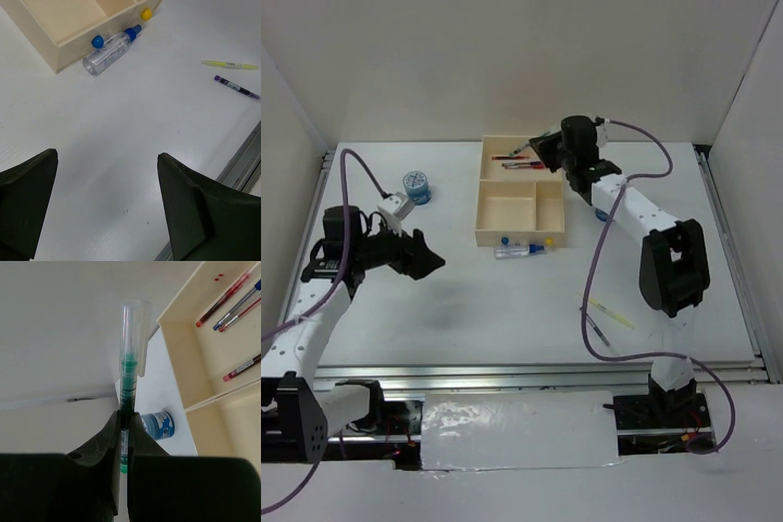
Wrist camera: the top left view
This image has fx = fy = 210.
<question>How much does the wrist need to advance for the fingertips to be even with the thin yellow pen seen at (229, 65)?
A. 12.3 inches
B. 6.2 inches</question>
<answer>A</answer>
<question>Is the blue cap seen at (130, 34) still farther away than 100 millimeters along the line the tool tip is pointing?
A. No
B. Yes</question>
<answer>B</answer>
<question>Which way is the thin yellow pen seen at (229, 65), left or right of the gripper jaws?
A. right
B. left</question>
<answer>A</answer>
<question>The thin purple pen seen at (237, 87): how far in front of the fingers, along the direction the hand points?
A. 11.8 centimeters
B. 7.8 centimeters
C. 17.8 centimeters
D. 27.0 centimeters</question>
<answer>D</answer>
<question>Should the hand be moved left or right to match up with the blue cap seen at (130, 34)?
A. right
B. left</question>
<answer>A</answer>
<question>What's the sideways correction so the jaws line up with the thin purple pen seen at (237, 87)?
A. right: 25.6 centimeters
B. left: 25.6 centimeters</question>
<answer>A</answer>
